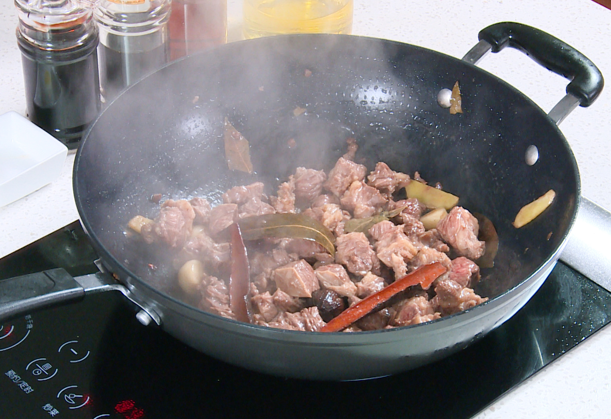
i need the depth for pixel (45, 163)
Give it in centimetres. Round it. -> 68 cm
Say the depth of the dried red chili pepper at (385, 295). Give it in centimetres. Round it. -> 59 cm
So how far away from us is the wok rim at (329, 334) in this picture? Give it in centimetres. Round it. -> 50 cm
